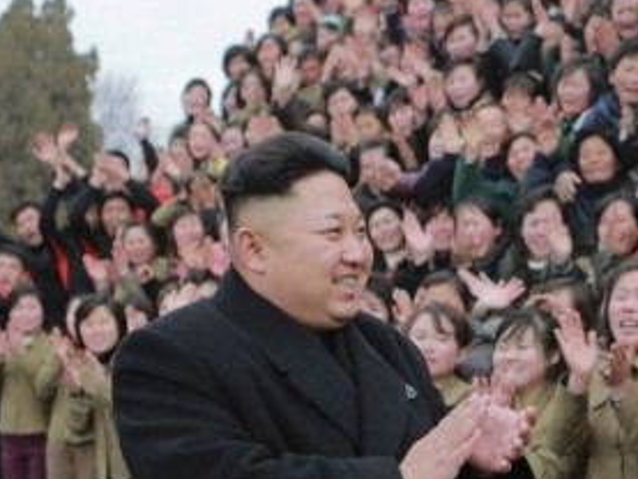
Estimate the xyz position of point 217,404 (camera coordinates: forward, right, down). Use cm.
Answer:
(231, -17, 28)

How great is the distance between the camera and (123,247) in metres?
9.84

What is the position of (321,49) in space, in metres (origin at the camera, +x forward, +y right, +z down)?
(12.78, 0.04, -1.76)

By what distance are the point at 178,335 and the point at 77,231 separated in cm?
862

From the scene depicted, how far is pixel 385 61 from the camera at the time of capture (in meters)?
11.3

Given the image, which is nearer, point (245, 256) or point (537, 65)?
point (245, 256)

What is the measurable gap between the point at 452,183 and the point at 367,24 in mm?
4468

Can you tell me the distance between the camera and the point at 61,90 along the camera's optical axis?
139 feet

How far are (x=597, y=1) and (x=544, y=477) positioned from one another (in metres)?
4.95

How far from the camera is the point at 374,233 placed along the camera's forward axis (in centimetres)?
771

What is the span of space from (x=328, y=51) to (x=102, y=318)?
5042 mm

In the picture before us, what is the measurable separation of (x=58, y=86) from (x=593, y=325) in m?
38.8

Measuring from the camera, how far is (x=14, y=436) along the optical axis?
30.5ft

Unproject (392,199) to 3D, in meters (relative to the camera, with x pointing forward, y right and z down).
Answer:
(8.65, 0.48, -0.26)

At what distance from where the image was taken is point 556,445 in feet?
14.9

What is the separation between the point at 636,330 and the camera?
14.3 ft

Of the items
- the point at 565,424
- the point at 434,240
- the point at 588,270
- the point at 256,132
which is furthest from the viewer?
the point at 256,132

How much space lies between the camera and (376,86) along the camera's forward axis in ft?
36.9

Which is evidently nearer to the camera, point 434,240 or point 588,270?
point 588,270

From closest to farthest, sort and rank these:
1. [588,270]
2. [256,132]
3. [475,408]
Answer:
[475,408]
[588,270]
[256,132]

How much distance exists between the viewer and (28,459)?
9222 millimetres

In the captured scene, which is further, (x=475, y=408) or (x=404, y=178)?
(x=404, y=178)

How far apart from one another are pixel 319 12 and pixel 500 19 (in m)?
4.96
